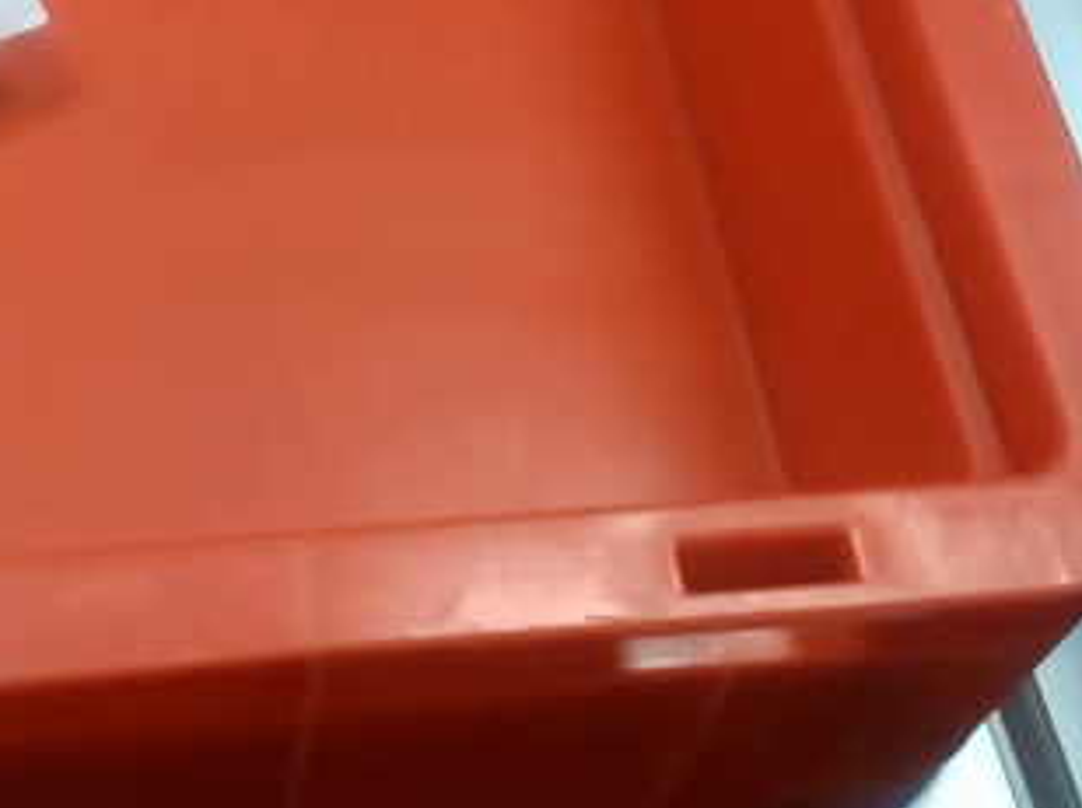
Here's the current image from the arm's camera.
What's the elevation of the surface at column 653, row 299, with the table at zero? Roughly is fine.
0 cm

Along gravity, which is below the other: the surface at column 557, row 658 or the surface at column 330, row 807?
The surface at column 330, row 807

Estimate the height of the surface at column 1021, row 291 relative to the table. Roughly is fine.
8 cm

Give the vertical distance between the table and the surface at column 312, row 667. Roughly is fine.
7 cm

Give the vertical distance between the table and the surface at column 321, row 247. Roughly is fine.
0 cm

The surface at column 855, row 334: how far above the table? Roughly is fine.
4 cm

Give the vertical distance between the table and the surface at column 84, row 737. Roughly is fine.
6 cm

